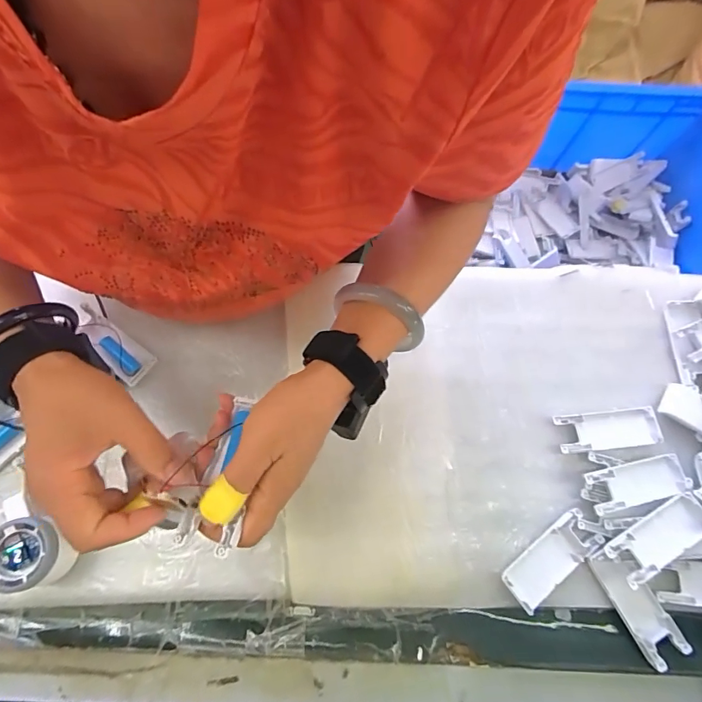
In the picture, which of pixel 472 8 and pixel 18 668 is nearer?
pixel 472 8

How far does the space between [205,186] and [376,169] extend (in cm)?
8.7

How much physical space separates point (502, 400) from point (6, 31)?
1.521 ft

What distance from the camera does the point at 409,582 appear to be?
0.41 meters

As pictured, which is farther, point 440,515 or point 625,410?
point 625,410

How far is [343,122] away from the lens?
190mm

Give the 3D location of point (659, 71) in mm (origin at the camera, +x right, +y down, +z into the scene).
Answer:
(942, -854, 1319)

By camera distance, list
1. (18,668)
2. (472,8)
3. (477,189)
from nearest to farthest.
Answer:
1. (472,8)
2. (477,189)
3. (18,668)

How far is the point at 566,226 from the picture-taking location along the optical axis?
79.8 cm

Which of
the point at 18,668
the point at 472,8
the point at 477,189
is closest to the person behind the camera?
the point at 472,8

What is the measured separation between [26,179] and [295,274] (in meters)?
0.15

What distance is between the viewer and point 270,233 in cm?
25.1

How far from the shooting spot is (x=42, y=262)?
9.55 inches

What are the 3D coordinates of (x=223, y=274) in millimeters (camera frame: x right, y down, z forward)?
(-86, -51, 284)

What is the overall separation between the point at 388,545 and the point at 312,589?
8.2 cm

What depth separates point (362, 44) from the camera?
16.3 centimetres

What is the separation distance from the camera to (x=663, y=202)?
2.520 feet

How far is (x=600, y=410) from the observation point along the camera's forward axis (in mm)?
475

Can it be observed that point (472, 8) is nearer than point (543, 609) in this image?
Yes

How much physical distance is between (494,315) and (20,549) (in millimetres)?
511

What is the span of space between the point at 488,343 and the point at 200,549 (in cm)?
36.7

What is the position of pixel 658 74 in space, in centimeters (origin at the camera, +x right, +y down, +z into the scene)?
(93.8, -84.4, 131.8)

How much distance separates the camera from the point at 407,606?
405mm
